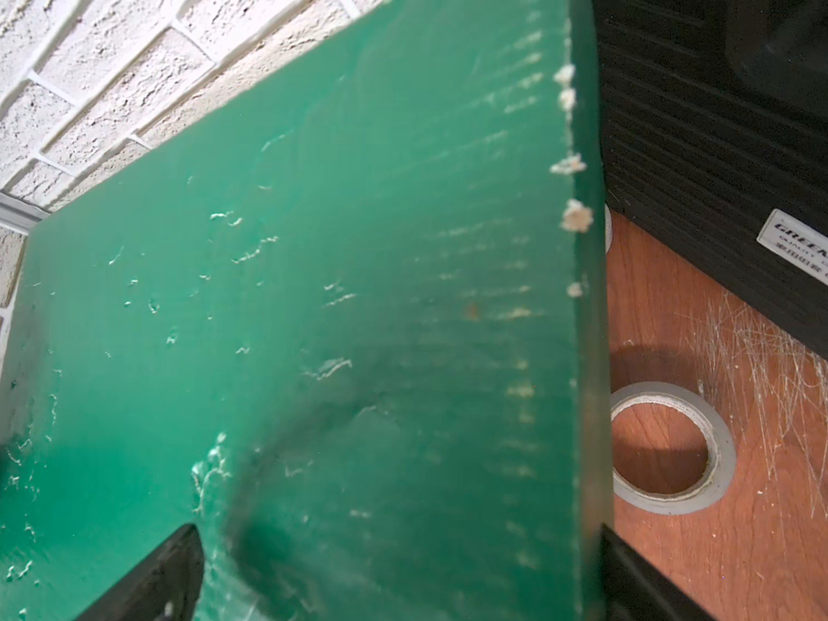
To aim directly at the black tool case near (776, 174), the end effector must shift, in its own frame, up.
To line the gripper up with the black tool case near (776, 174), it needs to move 20 cm to the right.
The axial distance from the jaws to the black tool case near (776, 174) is 15 cm.
